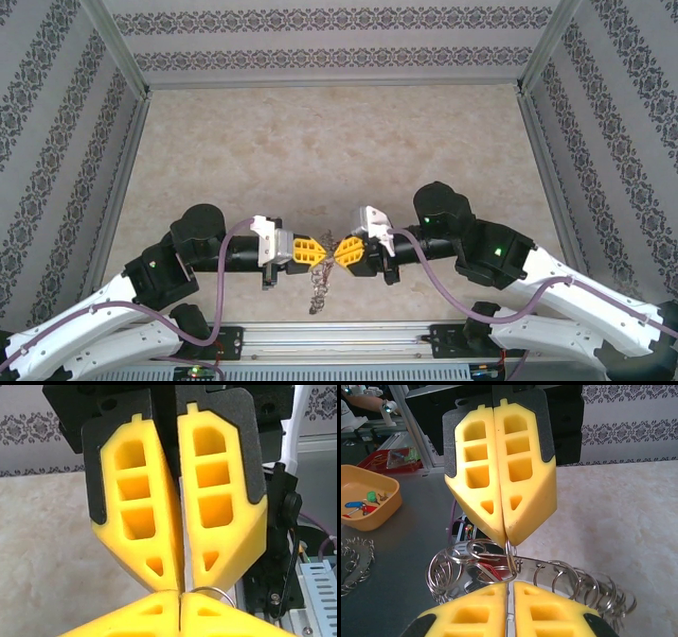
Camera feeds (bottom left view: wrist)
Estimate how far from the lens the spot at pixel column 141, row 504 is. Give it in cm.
12.1 cm from the camera.

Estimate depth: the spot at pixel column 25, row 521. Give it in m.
Looks like 0.654 m.

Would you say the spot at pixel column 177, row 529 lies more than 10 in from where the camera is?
No.

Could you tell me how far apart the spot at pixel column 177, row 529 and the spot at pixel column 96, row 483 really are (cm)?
~3.3 cm

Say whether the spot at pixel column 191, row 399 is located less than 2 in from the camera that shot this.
No.

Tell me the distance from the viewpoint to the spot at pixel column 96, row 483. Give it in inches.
Looks like 4.9 in.

